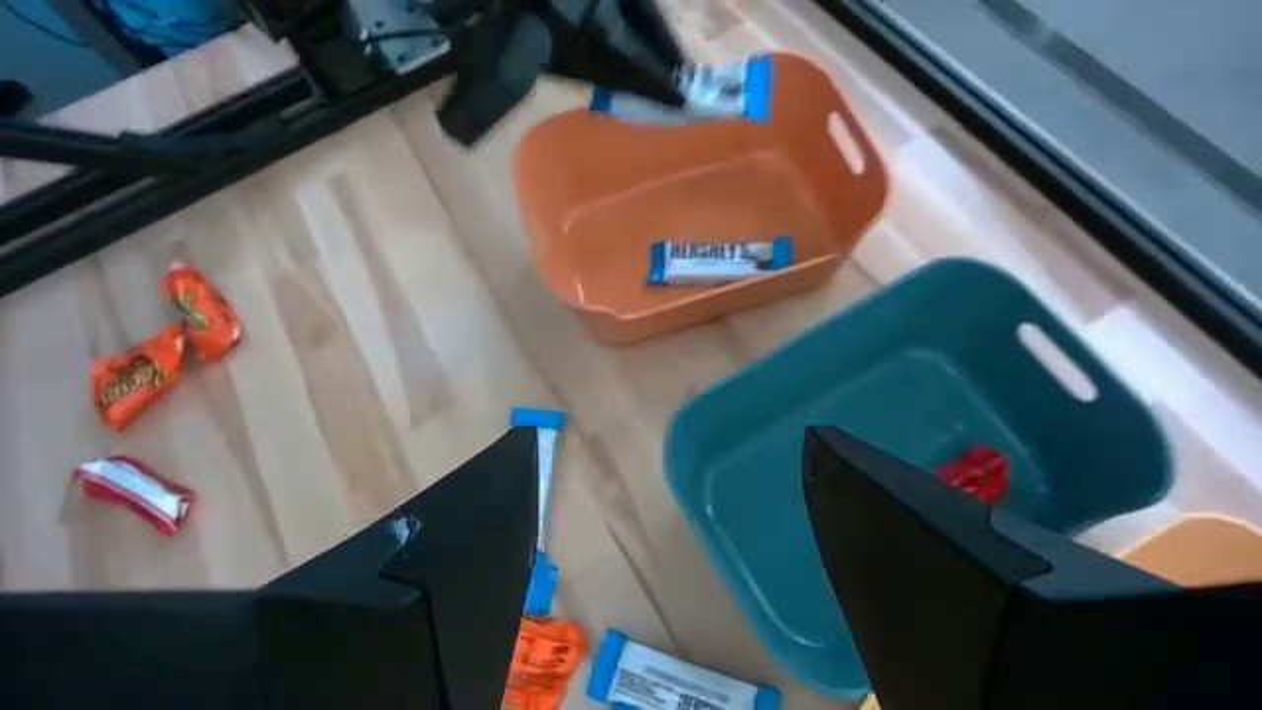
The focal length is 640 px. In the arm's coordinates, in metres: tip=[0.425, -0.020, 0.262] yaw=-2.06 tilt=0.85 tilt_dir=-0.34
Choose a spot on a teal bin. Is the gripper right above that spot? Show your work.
Teal bin: at (1075, 425)
Spot straight below the gripper: (731, 614)
Gap right in the image: about 0.180 m
Gap up in the image: about 0.083 m
Image right, in the arm's axes = (cos(yaw), sin(yaw)) = (cos(-2.06), sin(-2.06)) = (-0.470, -0.883)
Image up, in the arm's axes = (-sin(yaw), cos(yaw)) = (0.883, -0.470)
Move = gap right * image right + gap up * image up = 0.180 * (-0.470, -0.883) + 0.083 * (0.883, -0.470) = (-0.011, -0.198) m
New position = tip + move = (0.425, -0.020) + (-0.011, -0.198) = (0.414, -0.218) m
Length of the move = sqrt((-0.011)^2 + (-0.198)^2) = 0.198 m
Lined up (within 0.02 m)? 0.198 >= 0.02, so no
